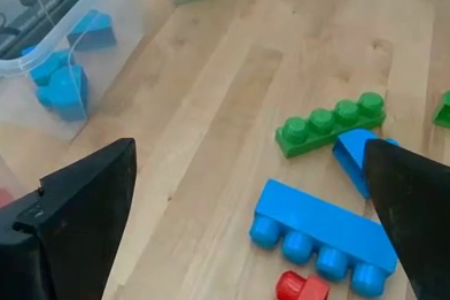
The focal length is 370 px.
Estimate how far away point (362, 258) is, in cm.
32.1
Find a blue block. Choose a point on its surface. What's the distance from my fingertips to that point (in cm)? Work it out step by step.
Where the fingertips would meet: pixel (246, 162), depth ≈ 11.0 cm
Blue block: pixel (322, 229), depth ≈ 33.8 cm
Forward = object depth - fingertip depth = 33.8 - 11.0 = 22.8 cm
Right of the fingertips ≈ 9.1 cm
Down from the fingertips ≈ 10.1 cm
Straight-line distance = √(forward² + right² + down²) = √(22.8² + 9.1² + 10.1²) = 26.5 cm
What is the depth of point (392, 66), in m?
0.511
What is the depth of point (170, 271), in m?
0.351
